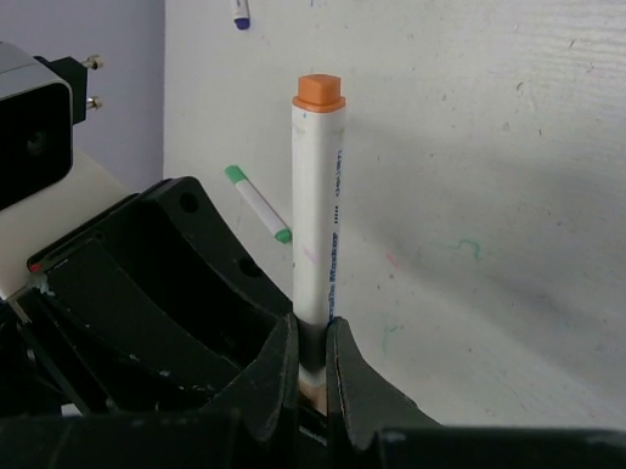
Query: Give me the range from the camera to the point at 295,305. Use cm. A rough figure will do. Tell me briefly.
Result: Close to 14cm.
Query: Which of the point at 342,49 and the point at 60,468 is the camera farther from? Answer in a sentence.
Result: That would be the point at 342,49.
Query: How far back from the lens is the point at 159,320? Use cm. A rough figure will do. Answer in a sentence.
Result: It's about 15cm away.
